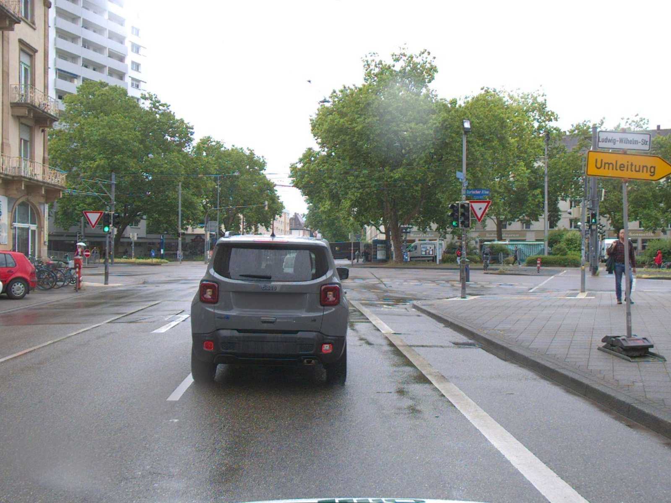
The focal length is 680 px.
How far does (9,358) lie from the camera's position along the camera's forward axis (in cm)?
995

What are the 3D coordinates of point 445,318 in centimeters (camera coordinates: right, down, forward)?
(246, 143, 1520)

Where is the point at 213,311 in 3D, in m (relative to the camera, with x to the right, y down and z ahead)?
(-1.26, 0.59, 7.01)

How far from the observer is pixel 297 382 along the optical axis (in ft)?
23.1

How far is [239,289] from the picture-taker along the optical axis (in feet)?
22.9

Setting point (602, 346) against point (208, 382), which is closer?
point (208, 382)

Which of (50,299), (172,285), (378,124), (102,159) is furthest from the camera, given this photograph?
(102,159)

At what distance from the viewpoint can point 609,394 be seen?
7144 millimetres

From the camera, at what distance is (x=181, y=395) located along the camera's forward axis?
6994mm

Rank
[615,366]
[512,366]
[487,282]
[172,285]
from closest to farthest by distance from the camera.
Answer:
[172,285] < [615,366] < [512,366] < [487,282]

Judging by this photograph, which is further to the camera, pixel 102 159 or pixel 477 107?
pixel 102 159

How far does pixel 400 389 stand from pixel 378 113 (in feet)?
194

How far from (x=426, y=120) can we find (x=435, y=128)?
9.35 ft

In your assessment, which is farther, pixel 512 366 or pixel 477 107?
pixel 477 107

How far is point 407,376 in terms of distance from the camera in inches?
335

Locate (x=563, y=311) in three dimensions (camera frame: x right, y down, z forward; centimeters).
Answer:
(527, 133, 1567)

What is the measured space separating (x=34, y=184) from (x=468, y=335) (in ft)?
91.8

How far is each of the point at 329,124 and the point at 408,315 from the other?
167 ft

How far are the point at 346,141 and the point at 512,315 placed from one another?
4983 cm

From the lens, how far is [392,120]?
214 ft

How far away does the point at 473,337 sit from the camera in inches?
493

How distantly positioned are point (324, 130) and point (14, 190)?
119 feet

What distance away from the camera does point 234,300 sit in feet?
22.9
